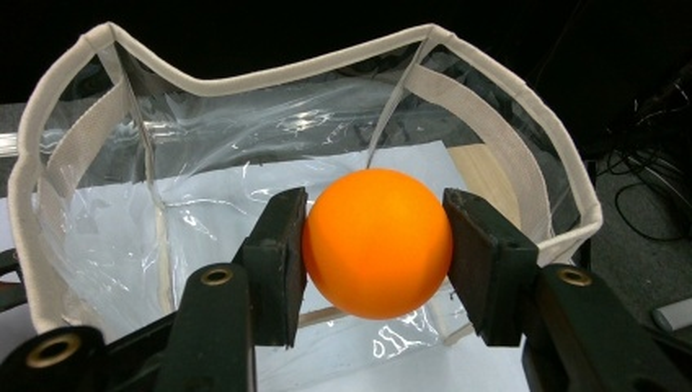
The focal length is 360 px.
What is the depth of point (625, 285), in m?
1.148
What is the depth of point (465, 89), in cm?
26.8
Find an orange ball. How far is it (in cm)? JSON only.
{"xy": [376, 231], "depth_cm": 8.6}
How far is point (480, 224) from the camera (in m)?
0.081
